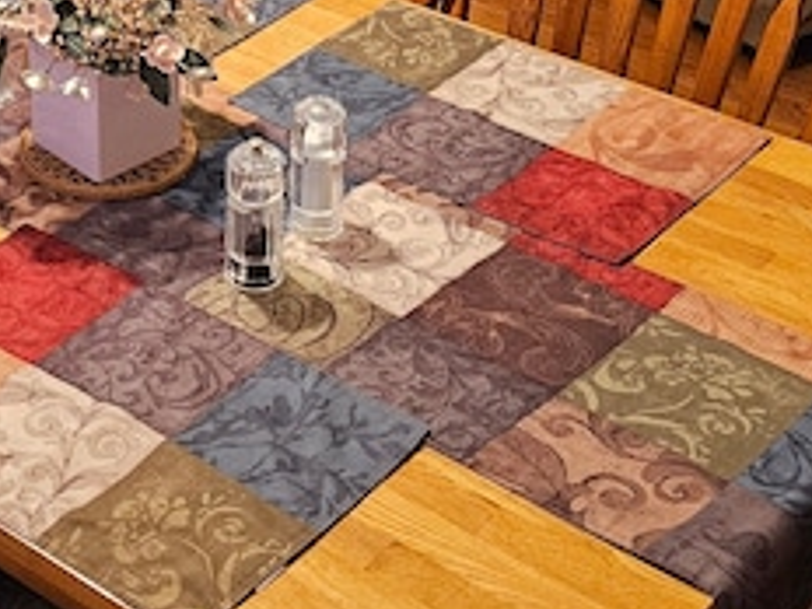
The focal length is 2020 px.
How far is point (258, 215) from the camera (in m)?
1.713
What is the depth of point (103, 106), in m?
1.861
